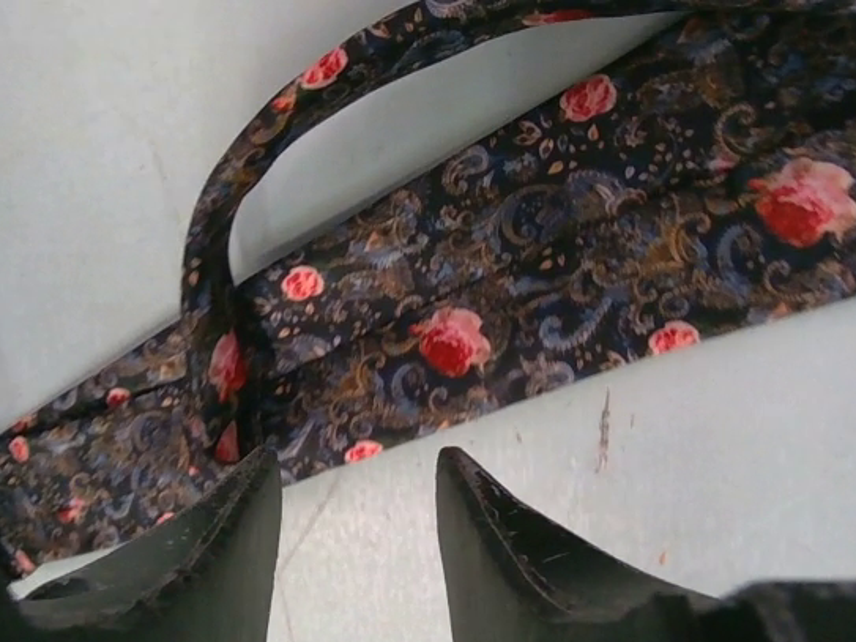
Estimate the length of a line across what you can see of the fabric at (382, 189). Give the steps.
Real size ≈ 9.8 cm
Edges: (337, 50), (458, 422)
Size in pixels = √((458 − 337)² + (422 − 50)²) = 391 px
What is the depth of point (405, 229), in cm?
18.1
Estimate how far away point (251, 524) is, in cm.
10.6
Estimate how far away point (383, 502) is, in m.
0.214
